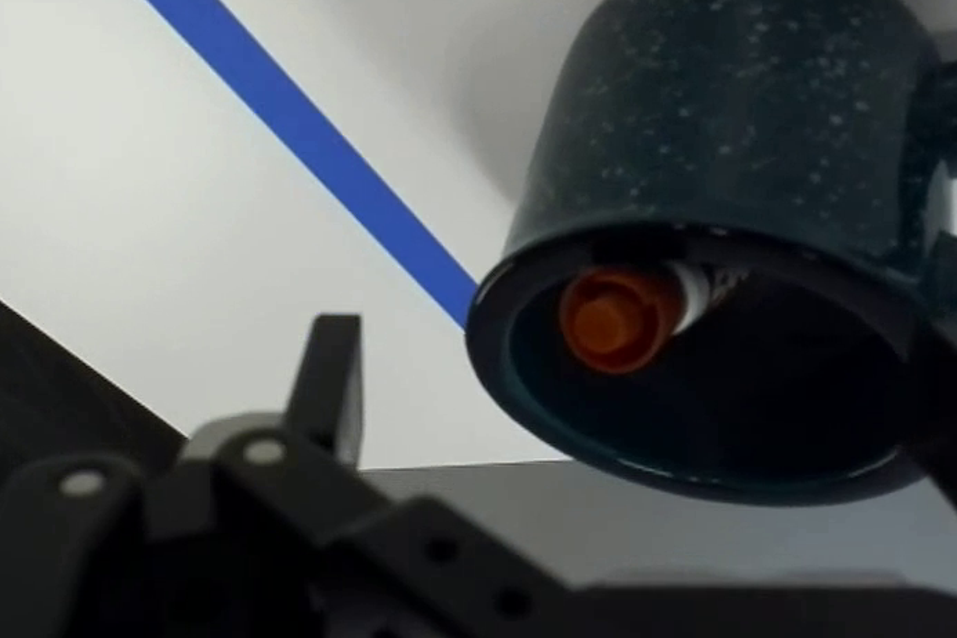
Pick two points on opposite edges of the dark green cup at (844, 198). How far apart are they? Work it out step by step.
Actual span ≈ 11.6 cm
Edges: (734, 496), (913, 14)
Span in pixels = √((913 - 734)² + (496 - 14)²) = 514 px
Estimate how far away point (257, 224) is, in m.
0.38
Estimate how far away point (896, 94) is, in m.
0.20
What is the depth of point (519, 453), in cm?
46.5
